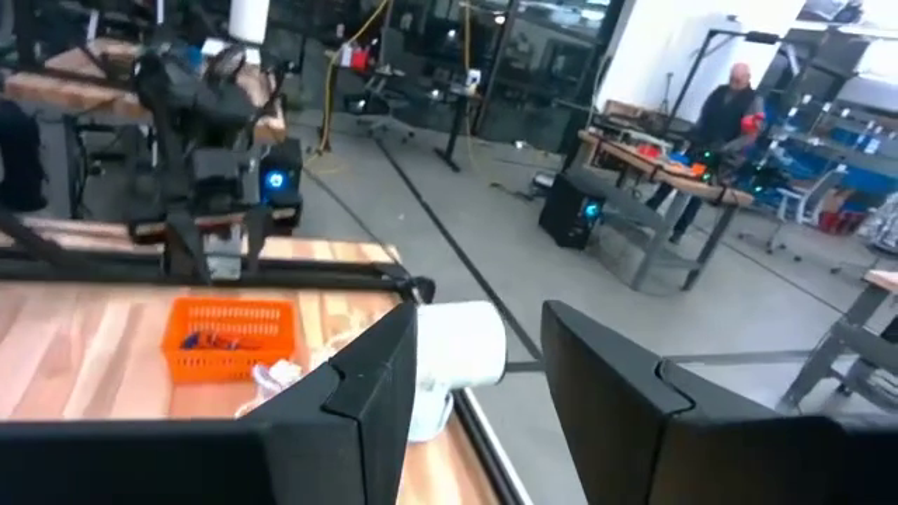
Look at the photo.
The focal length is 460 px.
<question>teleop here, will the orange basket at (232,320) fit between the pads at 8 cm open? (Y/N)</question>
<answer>N</answer>
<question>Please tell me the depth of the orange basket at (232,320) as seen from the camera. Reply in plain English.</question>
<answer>The camera is separated from the orange basket at (232,320) by 638 mm.</answer>
